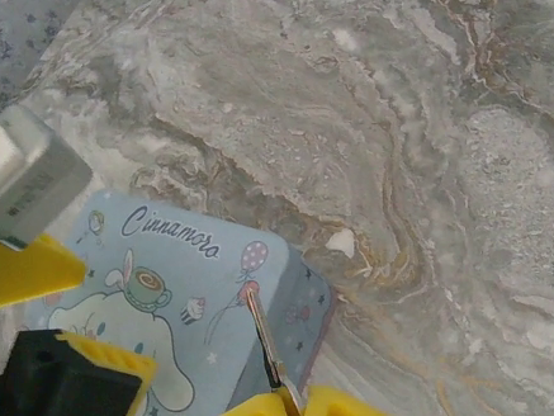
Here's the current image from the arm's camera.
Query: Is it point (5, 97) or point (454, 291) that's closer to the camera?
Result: point (454, 291)
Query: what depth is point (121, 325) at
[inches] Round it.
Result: 11 inches
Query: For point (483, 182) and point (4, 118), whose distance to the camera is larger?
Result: point (483, 182)
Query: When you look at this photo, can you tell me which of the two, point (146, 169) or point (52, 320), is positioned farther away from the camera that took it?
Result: point (146, 169)
